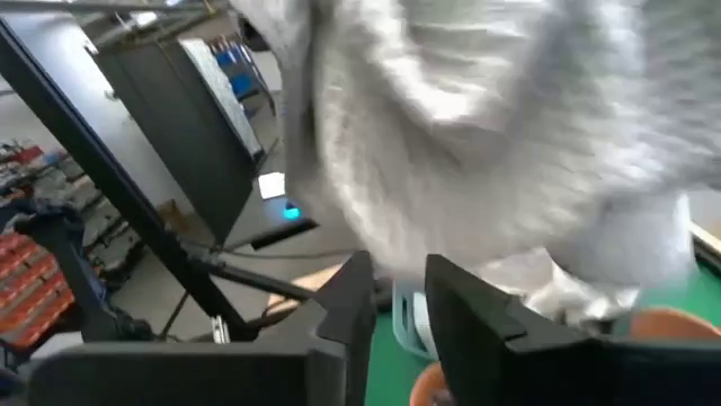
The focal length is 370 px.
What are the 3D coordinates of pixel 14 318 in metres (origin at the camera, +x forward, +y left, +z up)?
(2.285, 2.225, -0.725)

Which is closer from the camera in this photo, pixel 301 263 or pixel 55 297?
pixel 301 263

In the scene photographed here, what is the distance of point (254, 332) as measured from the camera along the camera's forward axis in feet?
2.26

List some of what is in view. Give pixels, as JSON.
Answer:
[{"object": "towel", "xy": [507, 135]}]

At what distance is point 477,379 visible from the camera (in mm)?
70

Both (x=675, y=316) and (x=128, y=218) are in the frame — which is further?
(x=128, y=218)

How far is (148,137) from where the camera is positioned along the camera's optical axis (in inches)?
105.07

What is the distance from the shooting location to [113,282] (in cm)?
305.9

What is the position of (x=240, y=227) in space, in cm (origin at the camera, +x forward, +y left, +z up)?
(103.4, 35.4, -6.6)

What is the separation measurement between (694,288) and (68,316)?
3.29 meters

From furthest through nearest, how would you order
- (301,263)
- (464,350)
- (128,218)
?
(301,263), (128,218), (464,350)

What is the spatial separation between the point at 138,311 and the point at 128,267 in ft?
2.54

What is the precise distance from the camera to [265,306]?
762mm

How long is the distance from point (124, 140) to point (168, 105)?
91.9 centimetres

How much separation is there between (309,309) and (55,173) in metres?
3.96

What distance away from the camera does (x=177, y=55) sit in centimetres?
312.7

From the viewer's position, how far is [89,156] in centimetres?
48.7

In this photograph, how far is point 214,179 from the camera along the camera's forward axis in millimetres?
3232
